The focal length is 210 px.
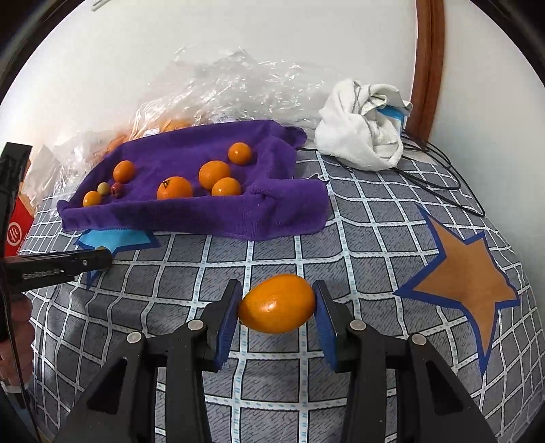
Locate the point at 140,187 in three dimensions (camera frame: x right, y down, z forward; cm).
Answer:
(-20.5, -6.6, 26.2)

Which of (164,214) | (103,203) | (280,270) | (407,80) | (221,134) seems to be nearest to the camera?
(280,270)

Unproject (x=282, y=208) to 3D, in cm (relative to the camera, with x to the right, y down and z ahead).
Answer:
(0.5, -2.1, 18.3)

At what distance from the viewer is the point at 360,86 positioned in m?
0.256

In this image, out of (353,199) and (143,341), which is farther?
(353,199)

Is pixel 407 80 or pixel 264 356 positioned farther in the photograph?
pixel 407 80

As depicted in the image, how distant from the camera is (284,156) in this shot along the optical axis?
0.240m

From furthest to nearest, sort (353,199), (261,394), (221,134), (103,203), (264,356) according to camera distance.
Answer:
(221,134) → (103,203) → (353,199) → (264,356) → (261,394)

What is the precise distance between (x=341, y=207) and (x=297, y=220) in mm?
55

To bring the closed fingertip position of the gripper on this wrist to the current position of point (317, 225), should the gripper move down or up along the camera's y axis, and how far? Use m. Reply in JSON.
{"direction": "up", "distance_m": 0.043}

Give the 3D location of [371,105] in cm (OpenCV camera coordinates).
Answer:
(13.9, -18.8, 24.8)

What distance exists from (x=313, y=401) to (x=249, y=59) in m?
0.546

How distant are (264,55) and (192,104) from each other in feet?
0.634

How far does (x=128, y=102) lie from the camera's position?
1.228ft

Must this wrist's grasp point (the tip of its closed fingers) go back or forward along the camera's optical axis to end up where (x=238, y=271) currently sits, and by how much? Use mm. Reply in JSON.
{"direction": "forward", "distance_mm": 44}

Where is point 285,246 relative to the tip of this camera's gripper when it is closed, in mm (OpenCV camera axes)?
(7, -24, 60)

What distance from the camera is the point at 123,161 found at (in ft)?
0.879

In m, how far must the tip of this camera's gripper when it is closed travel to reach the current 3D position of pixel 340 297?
0.053

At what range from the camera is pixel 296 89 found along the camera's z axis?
350 millimetres

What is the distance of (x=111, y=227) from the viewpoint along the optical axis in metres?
0.209

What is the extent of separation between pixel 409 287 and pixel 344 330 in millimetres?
112

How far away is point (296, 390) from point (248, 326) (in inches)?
2.31

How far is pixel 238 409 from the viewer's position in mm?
98

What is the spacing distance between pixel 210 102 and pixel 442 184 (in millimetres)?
463

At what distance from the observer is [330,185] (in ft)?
0.758

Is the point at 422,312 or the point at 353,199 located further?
the point at 353,199

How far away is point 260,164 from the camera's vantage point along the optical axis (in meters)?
0.233
